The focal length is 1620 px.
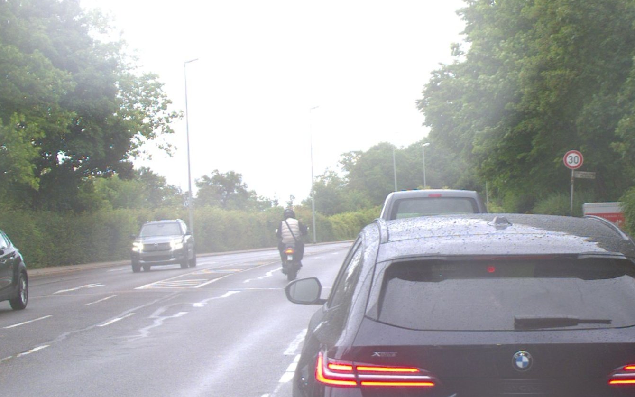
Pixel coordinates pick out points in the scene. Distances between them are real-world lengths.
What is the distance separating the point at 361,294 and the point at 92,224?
204 feet

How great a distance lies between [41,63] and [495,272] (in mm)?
54815

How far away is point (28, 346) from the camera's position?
19520 millimetres

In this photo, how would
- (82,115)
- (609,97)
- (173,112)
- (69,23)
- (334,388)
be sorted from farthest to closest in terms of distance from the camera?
(173,112) → (69,23) → (82,115) → (609,97) → (334,388)

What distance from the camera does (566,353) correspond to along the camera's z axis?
6077mm

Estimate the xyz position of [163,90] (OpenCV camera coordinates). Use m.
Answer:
(-6.83, -4.74, 72.29)

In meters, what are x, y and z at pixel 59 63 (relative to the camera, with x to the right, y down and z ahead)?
(-9.59, -4.98, 60.54)

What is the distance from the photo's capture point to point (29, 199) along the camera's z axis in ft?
232

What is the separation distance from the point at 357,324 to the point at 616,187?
49.4 m

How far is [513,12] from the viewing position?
5448 cm

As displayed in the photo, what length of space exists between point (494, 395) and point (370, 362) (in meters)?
0.48

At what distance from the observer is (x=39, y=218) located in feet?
197

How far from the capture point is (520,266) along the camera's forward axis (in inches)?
243

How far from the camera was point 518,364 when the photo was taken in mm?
6118

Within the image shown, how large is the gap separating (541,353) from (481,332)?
0.24 meters

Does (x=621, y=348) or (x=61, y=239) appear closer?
(x=621, y=348)

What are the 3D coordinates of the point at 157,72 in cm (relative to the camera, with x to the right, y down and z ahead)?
(-710, -554, 7204)

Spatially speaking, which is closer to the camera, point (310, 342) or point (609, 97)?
point (310, 342)

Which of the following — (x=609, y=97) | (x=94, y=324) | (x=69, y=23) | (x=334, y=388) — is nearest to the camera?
(x=334, y=388)

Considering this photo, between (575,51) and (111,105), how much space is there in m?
36.8

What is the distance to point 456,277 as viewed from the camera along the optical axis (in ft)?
20.2

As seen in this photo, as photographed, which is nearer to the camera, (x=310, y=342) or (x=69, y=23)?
(x=310, y=342)

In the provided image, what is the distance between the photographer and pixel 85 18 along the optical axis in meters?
66.9
